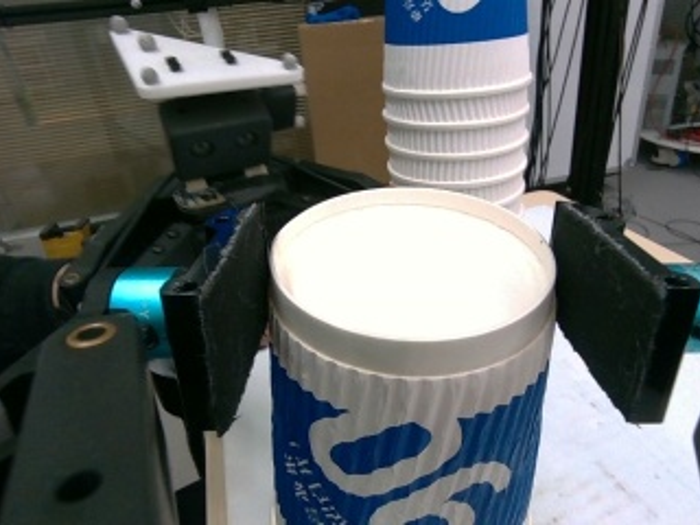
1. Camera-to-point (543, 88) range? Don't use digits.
one thousand two hundred ninety millimetres
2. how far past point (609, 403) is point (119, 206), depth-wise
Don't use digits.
two thousand one hundred eighty-four millimetres
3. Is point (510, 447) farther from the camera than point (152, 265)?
no
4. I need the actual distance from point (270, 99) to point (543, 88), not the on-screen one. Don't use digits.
one thousand two hundred ninety-seven millimetres
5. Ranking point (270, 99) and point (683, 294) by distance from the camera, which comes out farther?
point (270, 99)
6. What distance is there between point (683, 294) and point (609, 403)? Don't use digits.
three hundred sixty-seven millimetres
